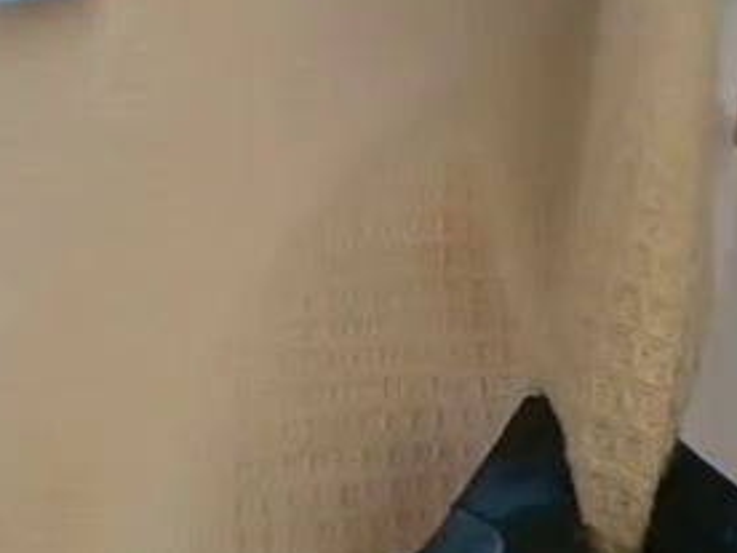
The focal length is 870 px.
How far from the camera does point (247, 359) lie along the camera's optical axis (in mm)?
255

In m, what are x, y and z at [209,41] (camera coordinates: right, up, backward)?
(-0.050, 0.077, -0.295)

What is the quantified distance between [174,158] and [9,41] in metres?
0.064

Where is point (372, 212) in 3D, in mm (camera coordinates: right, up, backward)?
(2, 19, -265)

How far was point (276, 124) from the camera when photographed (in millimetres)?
284

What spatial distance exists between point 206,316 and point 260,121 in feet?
0.217

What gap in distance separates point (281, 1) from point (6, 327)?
0.441 ft

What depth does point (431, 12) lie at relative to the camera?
0.285 metres

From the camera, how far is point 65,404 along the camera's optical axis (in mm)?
253

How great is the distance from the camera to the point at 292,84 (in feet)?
0.944

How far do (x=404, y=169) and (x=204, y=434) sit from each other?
9.8 centimetres

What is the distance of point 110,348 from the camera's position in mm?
261

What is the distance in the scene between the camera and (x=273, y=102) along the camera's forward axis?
0.941 ft

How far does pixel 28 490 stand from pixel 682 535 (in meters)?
0.214

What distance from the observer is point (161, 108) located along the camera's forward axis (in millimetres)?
288

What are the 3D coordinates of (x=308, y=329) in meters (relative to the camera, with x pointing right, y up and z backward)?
(-0.016, -0.016, -0.254)

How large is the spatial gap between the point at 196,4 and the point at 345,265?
0.355 feet

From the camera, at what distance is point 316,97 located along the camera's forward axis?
0.285 m
